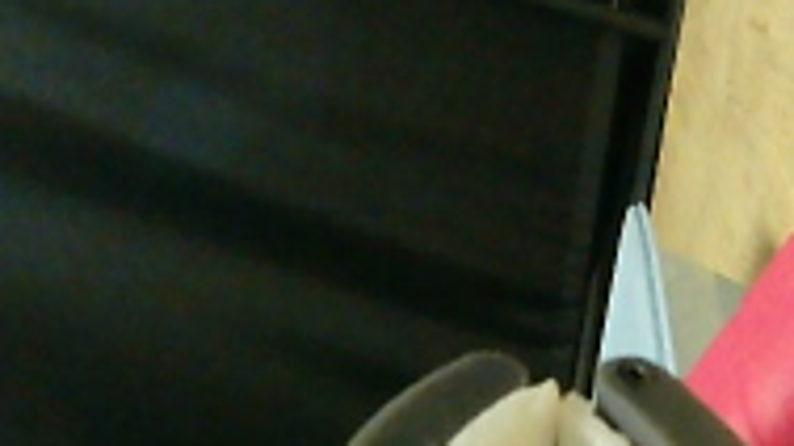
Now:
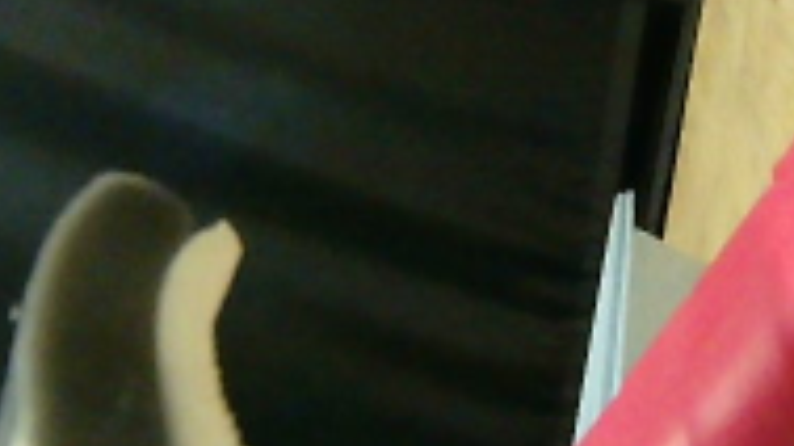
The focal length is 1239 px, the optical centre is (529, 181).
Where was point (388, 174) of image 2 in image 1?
[363, 204]
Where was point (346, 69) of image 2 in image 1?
[323, 102]
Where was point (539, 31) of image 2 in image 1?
[511, 66]
